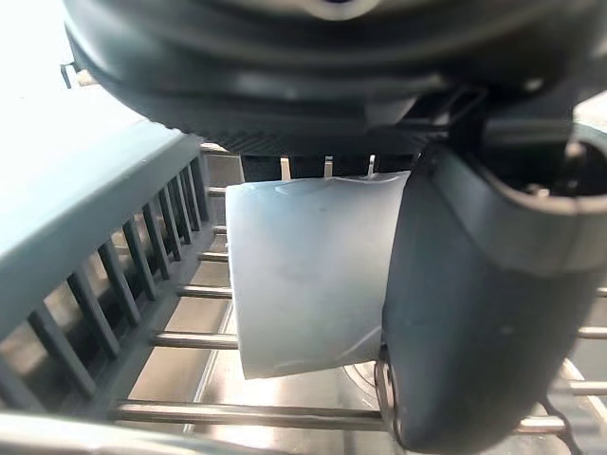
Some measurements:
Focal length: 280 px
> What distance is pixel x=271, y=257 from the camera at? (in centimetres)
Close to 8.4cm.
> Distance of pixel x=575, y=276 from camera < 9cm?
yep
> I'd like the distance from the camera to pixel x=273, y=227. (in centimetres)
Close to 8.4cm.
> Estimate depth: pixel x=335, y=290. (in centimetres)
Roughly 8.4cm from the viewpoint.
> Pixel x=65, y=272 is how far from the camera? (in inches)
Roughly 3.9in.
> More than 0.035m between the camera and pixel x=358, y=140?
yep
